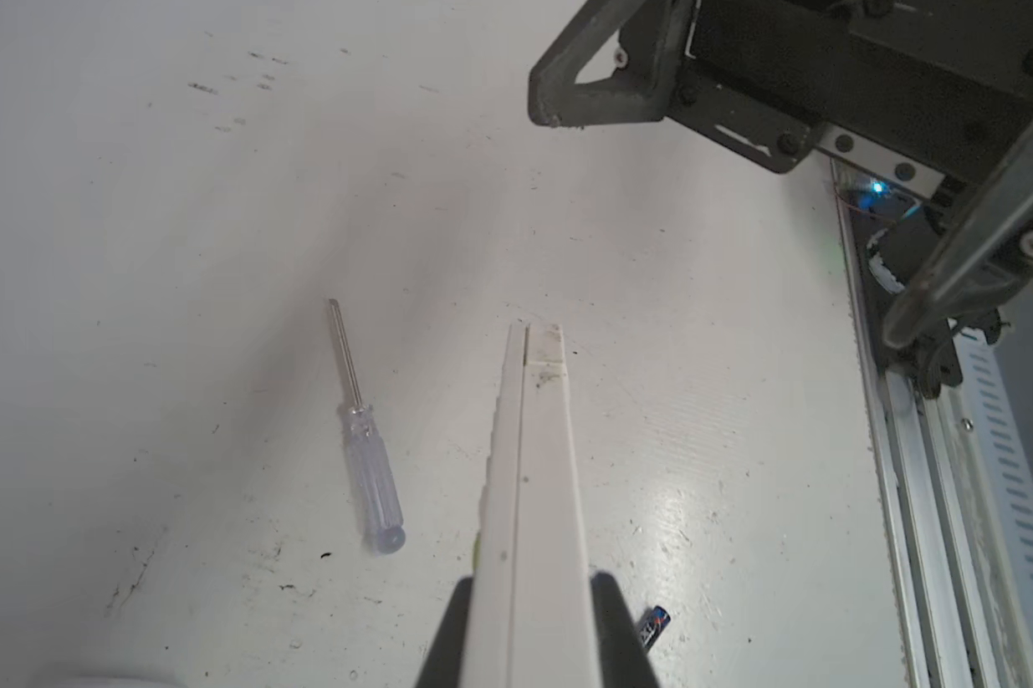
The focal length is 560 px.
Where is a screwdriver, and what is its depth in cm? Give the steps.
Position in the image: (368, 454)
Endpoints: (330, 298), (390, 553)
Size in pixels = √((390 − 330)² + (553 − 298)²) = 262 px
True size ≈ 14.1 cm
Distance from the camera = focal length × true size ÷ size in pixels = 560 × 14.1 ÷ 262 = 30.1 cm
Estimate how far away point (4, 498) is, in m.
0.261
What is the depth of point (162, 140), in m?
0.380
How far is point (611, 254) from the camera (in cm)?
42.5
